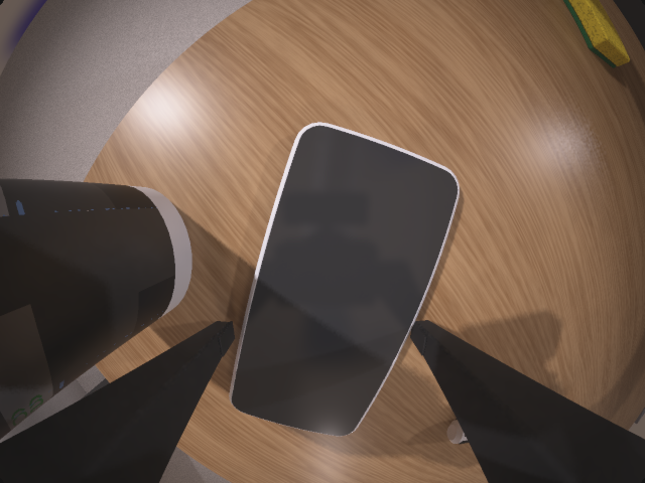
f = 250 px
Work out how far the phone at (340, 278) is from the camera's viewpoint. Use a full sentence.

The phone at (340, 278) lies at roughly 9.8 cm from the camera.

how far away is the spot at pixel (399, 14) from the camera in this shot
Use a full sentence.

From the viewpoint of this photo, the spot at pixel (399, 14) is 8.9 cm away.

So how far away from us is the spot at pixel (379, 249) in this picture? Use a full sentence.

By my estimate, the spot at pixel (379, 249) is 9.6 cm from the camera.

I'd like to know which is nearer the camera: the spot at pixel (316, 17) or the spot at pixel (94, 145). Use a full sentence.

Of the spot at pixel (316, 17) and the spot at pixel (94, 145), the one in front from the camera's view is the spot at pixel (316, 17).

At what distance from the camera does the spot at pixel (521, 233) appear? Use a full sentence.

The spot at pixel (521, 233) is at a depth of 10.3 cm.

How far from the phone at (340, 278) is the spot at pixel (399, 14)? Use a full sentence.

Measured in 3D, the distance from the spot at pixel (399, 14) to the phone at (340, 278) is 14.0 cm.

